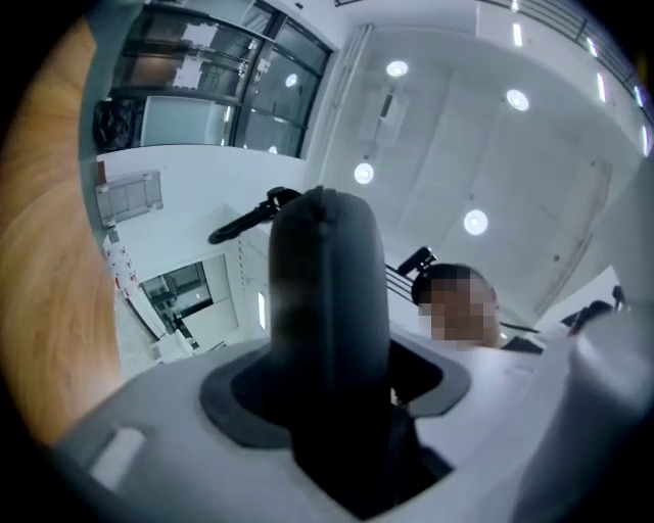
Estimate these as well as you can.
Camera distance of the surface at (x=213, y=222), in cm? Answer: About 249.2 cm.
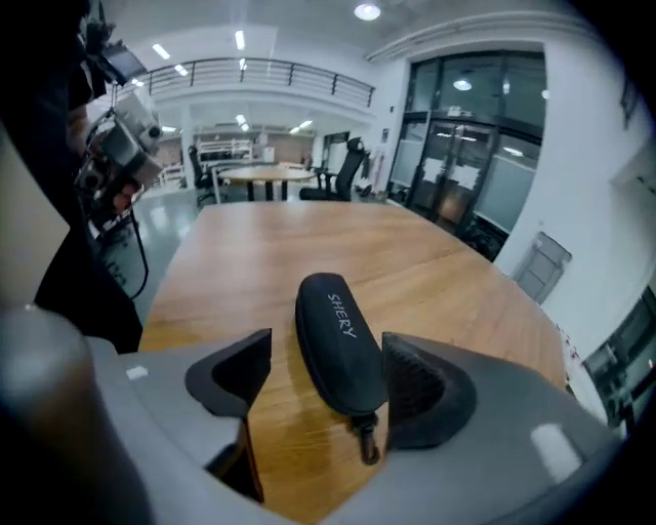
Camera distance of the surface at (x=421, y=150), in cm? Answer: About 281.7 cm.
